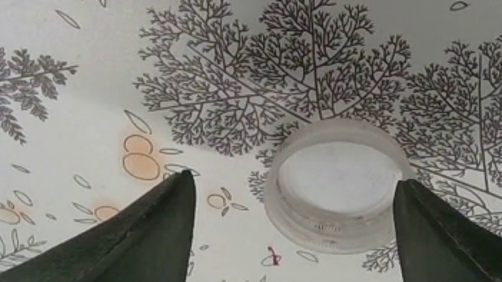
**Question:** How far away does the white bottle cap located at (336, 185) sit from the point where this was shot, in millimetres? Tell me briefly.
**Answer:** Looks like 165mm.

**Question:** Which side would I find the white bottle cap located at (336, 185) on relative to my fingers, left or right? Tell me briefly.
**Answer:** The white bottle cap located at (336, 185)? right.

